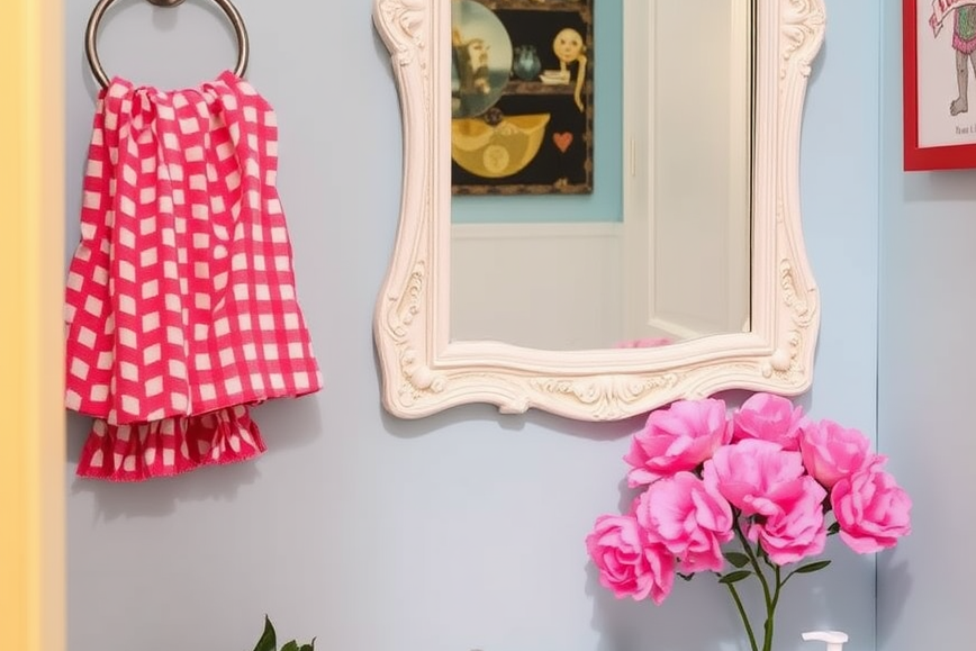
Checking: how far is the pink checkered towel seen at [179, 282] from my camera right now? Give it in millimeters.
About 1605 mm.

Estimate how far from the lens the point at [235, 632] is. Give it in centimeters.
Roughly 169.5 cm from the viewpoint.

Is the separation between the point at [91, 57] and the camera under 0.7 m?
no

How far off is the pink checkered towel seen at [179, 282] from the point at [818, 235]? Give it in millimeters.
About 637 mm.

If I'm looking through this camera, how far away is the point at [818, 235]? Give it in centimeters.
Its depth is about 185.1 cm.

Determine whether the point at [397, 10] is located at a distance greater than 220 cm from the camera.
no

